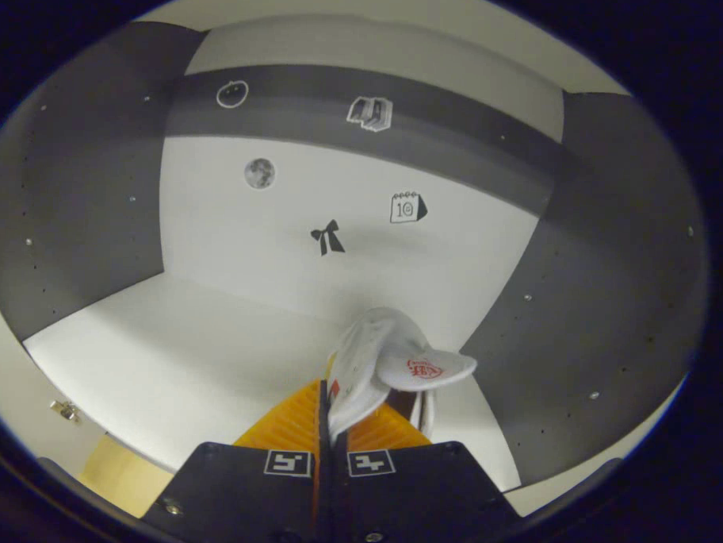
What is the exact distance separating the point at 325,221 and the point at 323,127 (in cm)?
12.7

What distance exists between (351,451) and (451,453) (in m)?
0.039

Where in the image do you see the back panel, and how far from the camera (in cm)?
[326, 190], 27.2 cm

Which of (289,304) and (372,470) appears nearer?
(372,470)

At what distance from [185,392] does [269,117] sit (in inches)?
13.09

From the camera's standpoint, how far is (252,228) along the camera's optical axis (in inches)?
11.69

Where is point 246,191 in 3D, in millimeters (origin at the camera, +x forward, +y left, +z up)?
(274, 137, 113)

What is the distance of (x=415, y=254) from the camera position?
30.1 centimetres

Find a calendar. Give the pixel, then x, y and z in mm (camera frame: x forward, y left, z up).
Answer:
(407, 206), at (276, -53, 83)

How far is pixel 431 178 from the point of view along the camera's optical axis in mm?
258

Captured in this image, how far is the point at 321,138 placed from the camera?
0.243 metres

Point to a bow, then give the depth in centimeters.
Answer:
(330, 234), 29.7 centimeters

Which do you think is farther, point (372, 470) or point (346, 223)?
point (346, 223)

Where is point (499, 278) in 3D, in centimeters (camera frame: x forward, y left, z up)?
(30.2, -18.4, -0.8)

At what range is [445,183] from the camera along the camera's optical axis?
0.259 metres

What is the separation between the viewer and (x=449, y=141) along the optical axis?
236mm

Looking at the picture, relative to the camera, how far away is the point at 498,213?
0.268 meters

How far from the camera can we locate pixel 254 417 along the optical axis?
0.154 m

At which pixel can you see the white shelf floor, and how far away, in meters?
(192,364), 0.182 meters

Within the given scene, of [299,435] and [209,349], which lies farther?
[209,349]

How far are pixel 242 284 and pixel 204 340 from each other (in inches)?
5.11
